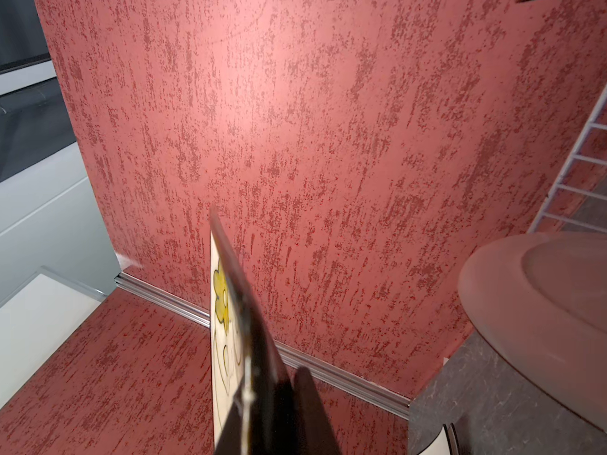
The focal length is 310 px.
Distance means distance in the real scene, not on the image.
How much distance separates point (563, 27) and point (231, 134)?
1.524ft

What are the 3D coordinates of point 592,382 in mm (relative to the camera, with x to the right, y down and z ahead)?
(121, 61, 150)

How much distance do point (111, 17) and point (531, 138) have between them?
0.671 metres

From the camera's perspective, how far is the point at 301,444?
0.213 ft

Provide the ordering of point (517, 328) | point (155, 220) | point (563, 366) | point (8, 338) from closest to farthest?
point (563, 366), point (517, 328), point (155, 220), point (8, 338)

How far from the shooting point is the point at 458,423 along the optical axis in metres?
0.597

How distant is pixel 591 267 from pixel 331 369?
0.784 meters

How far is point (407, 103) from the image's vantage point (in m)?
0.452

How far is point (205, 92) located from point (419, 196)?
40.0 centimetres

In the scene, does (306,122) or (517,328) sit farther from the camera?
(306,122)

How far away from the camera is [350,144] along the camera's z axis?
50.9cm

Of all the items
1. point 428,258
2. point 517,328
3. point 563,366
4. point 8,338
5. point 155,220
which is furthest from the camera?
point 8,338

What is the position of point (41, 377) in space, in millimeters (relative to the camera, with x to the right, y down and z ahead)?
(-688, 369, 765)

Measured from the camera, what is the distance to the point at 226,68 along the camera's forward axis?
0.487 m

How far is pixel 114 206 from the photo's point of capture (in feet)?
2.572

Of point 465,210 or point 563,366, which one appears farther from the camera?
point 465,210

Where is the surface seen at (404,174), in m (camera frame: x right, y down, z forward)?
(0.158, -0.082, 0.515)

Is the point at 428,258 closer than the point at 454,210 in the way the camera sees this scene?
No

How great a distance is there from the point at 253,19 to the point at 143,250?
68.2cm

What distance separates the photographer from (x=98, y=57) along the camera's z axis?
0.536 m

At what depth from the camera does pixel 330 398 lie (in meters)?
0.882

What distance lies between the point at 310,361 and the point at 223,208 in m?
0.501

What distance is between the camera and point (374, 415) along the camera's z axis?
0.876 meters
